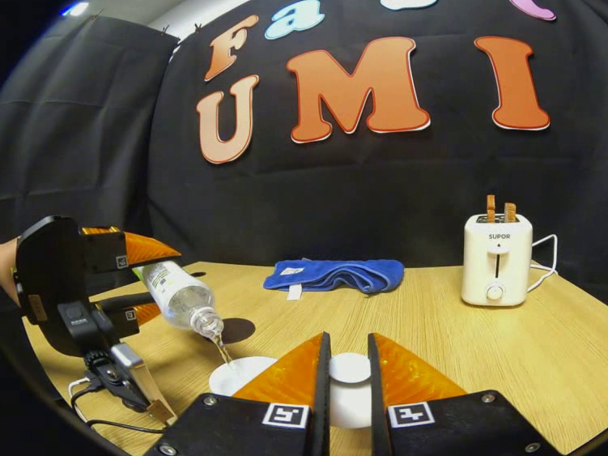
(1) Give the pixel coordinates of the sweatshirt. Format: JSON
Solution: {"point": null}
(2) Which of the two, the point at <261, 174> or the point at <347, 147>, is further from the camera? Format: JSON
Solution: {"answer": "point at <261, 174>"}
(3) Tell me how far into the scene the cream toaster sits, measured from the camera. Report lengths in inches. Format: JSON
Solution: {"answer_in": 11.3}
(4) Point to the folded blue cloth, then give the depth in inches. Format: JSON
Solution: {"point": [333, 277], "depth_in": 21.0}
